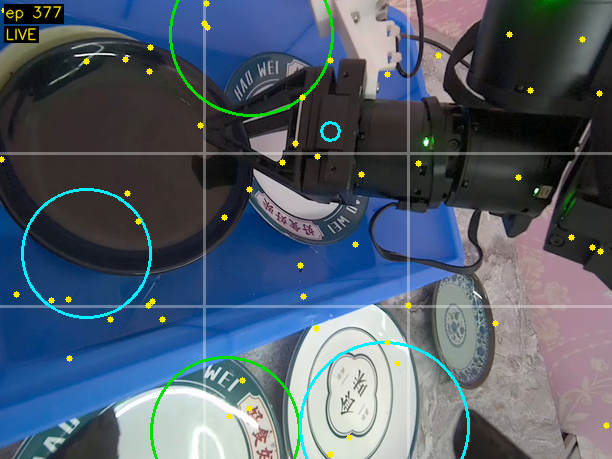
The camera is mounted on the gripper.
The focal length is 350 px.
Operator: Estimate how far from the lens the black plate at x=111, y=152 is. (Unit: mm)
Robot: Around 221 millimetres.
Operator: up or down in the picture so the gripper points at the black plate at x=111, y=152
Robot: Up.
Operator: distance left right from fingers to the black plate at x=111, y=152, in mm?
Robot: 109 millimetres to the left.
